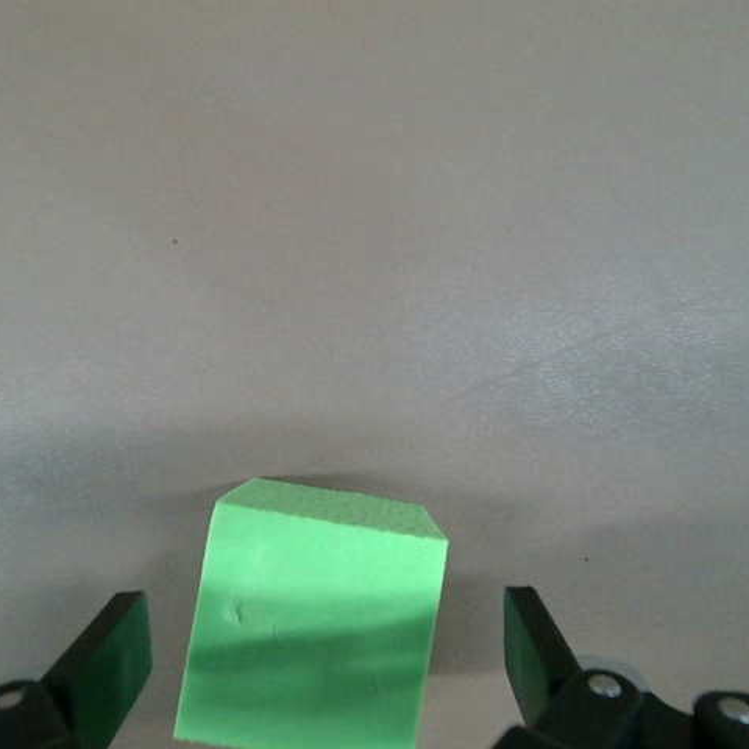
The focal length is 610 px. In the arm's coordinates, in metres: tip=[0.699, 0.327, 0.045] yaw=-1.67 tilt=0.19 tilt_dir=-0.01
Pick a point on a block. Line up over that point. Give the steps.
Block: pixel (315, 617)
Spot straight below the gripper: (329, 596)
Offset right in the image ≈ -0.002 m
Offset up in the image ≈ 0.001 m
Image right, in the arm's axes = (cos(yaw), sin(yaw)) = (cos(-1.67), sin(-1.67)) = (-0.099, -0.995)
Image up, in the arm's axes = (-sin(yaw), cos(yaw)) = (0.995, -0.099)
Move = offset right × image right + offset up × image up = -0.002 × (-0.099, -0.995) + 0.001 × (0.995, -0.099) = (0.001, 0.002) m
New position = tip + move = (0.699, 0.327) + (0.001, 0.002) = (0.700, 0.329) m
Distance to move = √(0.001² + 0.002²) = 0.002 m
Lined up to begin with (within 0.02 m)? 0.002 < 0.02, so yes
